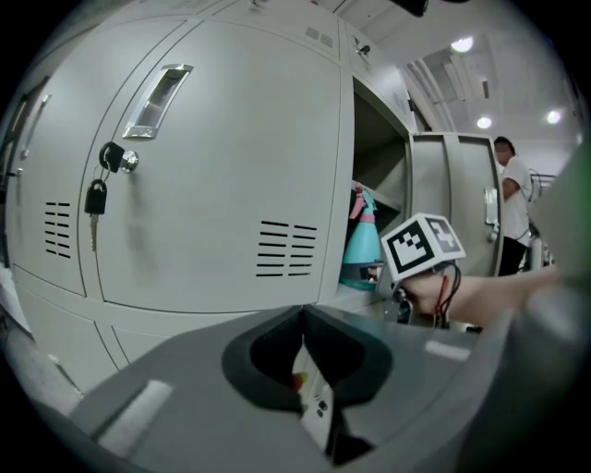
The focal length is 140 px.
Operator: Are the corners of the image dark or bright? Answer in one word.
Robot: Dark
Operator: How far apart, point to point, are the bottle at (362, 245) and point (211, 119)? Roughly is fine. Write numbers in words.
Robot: Two hundred eighty-seven millimetres
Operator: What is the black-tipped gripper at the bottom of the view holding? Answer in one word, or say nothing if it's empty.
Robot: Nothing
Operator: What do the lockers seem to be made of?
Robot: Painted metal
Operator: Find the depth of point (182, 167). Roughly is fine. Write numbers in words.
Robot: Ninety-four millimetres
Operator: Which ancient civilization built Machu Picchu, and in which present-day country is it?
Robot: The Inca built Machu Picchu, which is in present-day Peru.
